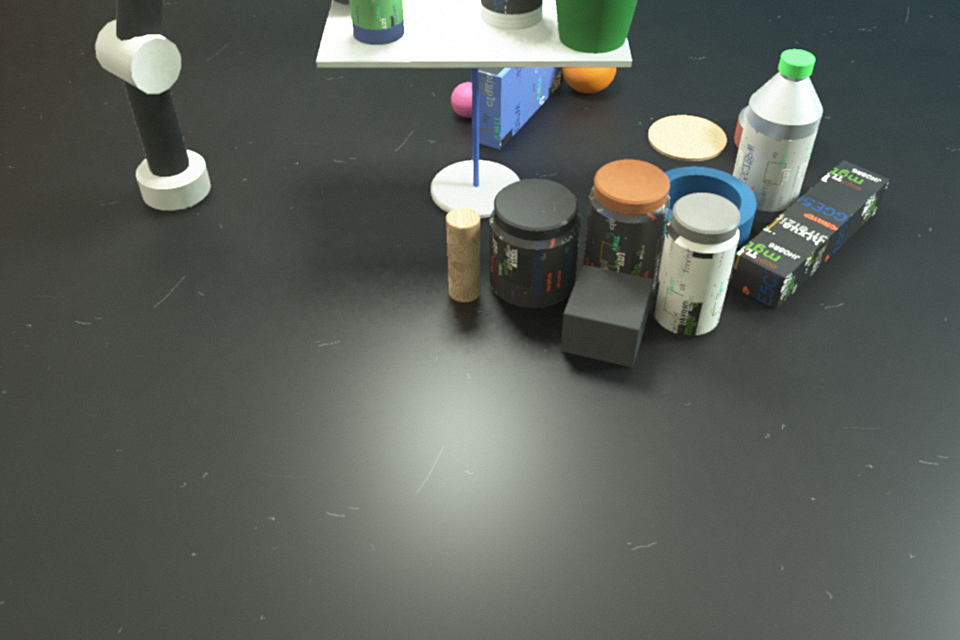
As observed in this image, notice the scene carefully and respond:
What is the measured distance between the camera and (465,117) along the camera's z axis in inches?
43.46

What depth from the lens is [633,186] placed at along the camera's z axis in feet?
2.625

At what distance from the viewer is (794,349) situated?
2.719ft

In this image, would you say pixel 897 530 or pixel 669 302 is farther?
pixel 669 302

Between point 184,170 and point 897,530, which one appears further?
point 184,170

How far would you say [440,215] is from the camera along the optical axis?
0.969m

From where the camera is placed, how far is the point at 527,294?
849 mm

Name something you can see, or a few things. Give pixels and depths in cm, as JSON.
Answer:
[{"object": "cylinder", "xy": [463, 254], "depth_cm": 83.3}, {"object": "coaster", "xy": [687, 138], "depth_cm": 106.2}]

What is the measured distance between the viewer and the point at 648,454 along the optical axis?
74.6cm

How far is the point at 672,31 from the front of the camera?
49.37 inches

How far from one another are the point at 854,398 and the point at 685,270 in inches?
7.05

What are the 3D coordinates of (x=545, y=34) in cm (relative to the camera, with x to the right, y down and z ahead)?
(6.0, -25.9, 84.8)

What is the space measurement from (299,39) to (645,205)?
0.655 meters

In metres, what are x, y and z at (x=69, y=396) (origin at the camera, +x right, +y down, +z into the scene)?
(-0.349, 0.065, 0.793)

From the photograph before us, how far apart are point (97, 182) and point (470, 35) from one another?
45.3 centimetres

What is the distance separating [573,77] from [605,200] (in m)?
0.367

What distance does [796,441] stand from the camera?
29.72 inches
